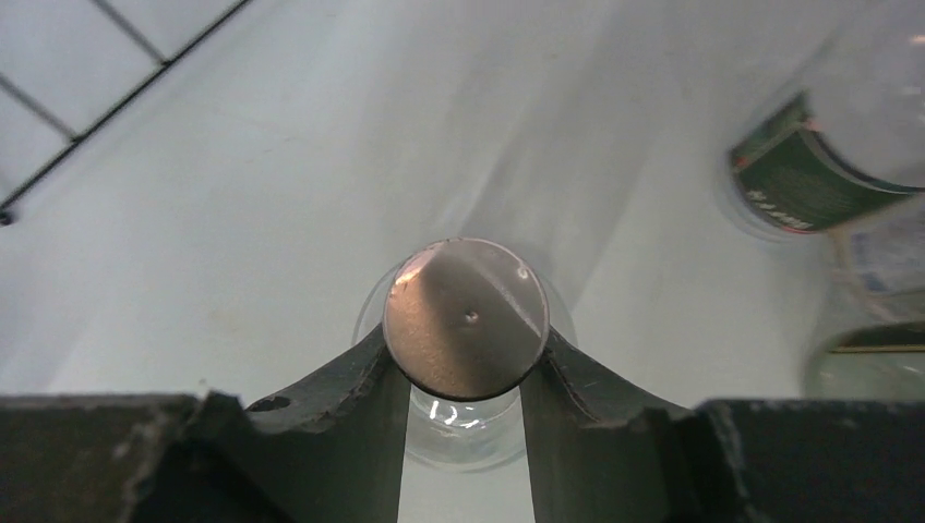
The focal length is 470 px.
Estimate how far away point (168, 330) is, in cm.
32.9
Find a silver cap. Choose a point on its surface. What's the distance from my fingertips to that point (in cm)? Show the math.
Where the fingertips would meet: at (464, 318), depth ≈ 14.9 cm
Silver cap: at (467, 307), depth ≈ 10.6 cm
Forward = object depth − fingertip depth = 10.6 − 14.9 = -4.3 cm
Right of the fingertips ≈ 0.1 cm
Down from the fingertips ≈ -0.8 cm
Distance = √(forward² + right² + down²) = √((-4.3)² + 0.1² + (-0.8)²) = 4.4 cm
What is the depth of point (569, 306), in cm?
32.2
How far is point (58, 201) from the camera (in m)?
0.354
